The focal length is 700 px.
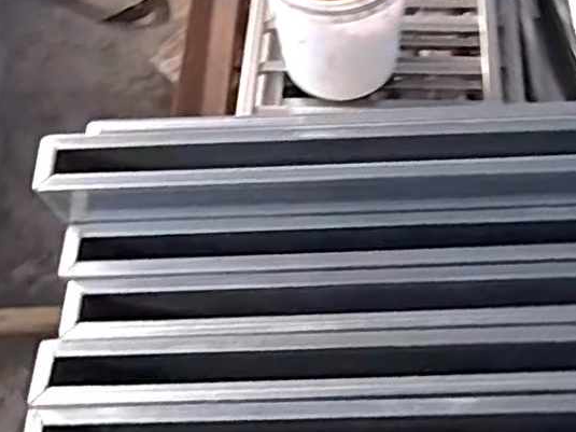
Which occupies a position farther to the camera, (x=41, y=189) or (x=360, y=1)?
(x=360, y=1)

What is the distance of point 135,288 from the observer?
979 millimetres

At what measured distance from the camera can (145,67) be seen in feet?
6.28

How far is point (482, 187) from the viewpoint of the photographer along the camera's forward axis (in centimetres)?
101.0

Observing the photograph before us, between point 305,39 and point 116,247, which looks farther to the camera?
point 305,39

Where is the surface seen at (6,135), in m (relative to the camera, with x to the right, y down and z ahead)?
(-0.746, -0.218, 1.854)

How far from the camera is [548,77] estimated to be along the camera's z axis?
5.437ft

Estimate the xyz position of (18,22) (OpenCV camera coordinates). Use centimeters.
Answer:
(-76.7, -55.4, 195.7)

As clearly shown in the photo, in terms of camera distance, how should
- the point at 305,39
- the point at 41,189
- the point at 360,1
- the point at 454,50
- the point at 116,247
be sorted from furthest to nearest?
the point at 454,50 → the point at 305,39 → the point at 360,1 → the point at 116,247 → the point at 41,189

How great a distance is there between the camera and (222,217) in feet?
3.33

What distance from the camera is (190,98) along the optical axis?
1813mm

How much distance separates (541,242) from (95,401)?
65.5 centimetres

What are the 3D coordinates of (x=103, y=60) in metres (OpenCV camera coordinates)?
(-0.509, -0.431, 1.906)

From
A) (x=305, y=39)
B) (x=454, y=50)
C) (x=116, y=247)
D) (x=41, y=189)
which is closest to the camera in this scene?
(x=41, y=189)

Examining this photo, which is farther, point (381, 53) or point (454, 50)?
point (454, 50)

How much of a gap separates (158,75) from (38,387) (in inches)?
46.66

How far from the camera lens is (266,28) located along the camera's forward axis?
1718 mm

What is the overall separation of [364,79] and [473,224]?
2.096 feet

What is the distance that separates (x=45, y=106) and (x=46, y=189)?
3.602ft

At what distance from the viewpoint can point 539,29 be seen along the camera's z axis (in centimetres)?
170.9

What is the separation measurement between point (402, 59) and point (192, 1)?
2.125 feet

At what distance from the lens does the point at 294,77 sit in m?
1.59

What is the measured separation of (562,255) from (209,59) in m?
1.15
